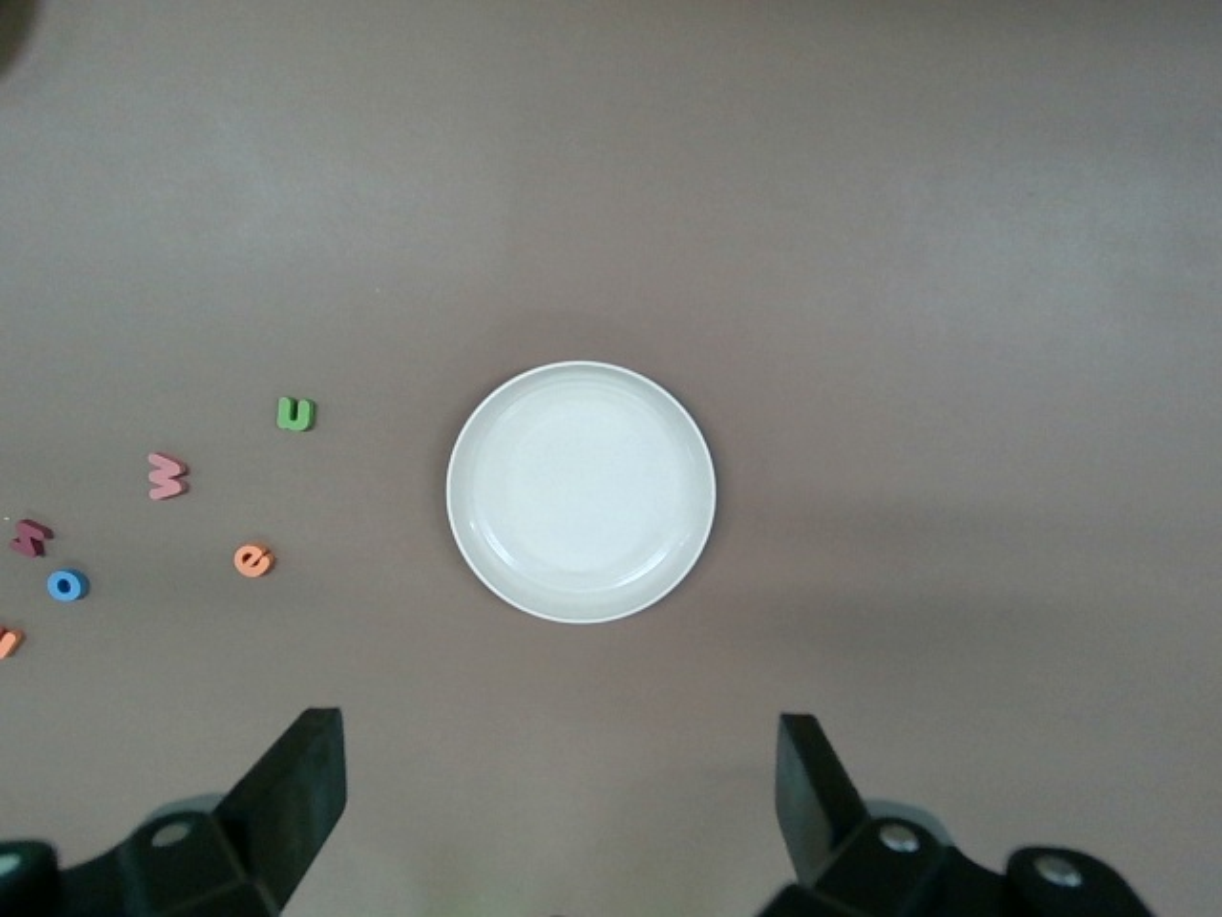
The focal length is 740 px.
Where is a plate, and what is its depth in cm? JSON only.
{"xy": [579, 482], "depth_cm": 56.4}
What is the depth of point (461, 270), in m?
0.540
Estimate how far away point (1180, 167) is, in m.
0.531
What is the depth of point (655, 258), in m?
0.540
